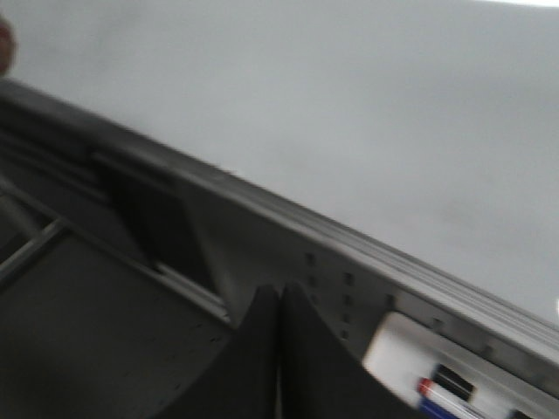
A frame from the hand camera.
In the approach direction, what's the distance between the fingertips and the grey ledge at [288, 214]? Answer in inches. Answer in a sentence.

Looking down the gripper's axis, the fingertips are behind the grey ledge at [288, 214] by 6.0 in.

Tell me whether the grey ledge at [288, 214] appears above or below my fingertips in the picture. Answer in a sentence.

The grey ledge at [288, 214] appears above the fingertips in the picture.

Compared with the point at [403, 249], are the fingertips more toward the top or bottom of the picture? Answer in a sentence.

The fingertips are closer to the bottom edge than the point at [403, 249].

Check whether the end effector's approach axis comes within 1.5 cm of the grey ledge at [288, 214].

No

